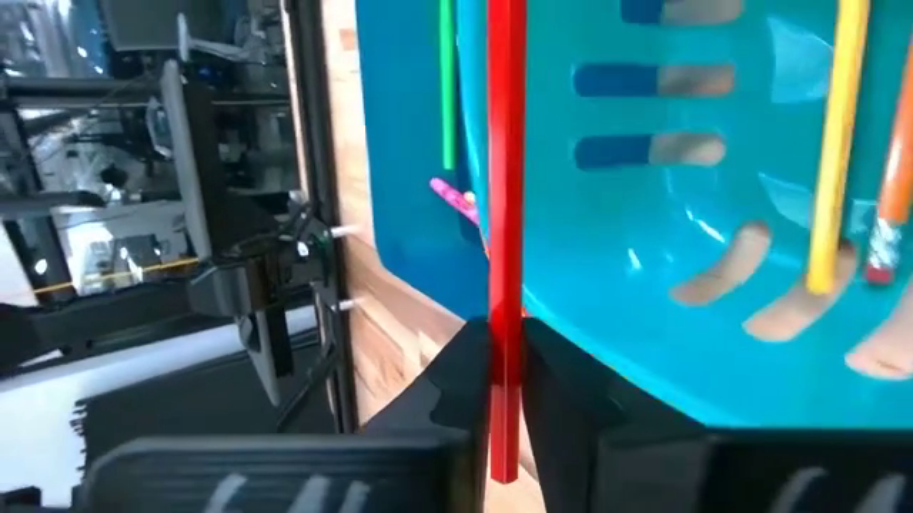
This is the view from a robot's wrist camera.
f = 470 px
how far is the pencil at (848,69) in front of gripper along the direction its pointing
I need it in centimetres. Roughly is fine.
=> ~6cm
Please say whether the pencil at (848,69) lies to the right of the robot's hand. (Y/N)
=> Y
